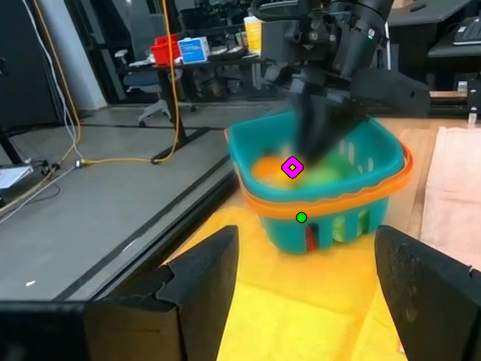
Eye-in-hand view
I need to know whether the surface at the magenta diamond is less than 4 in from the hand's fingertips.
no

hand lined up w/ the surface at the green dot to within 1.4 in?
no

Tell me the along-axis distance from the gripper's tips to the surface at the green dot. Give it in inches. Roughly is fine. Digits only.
6

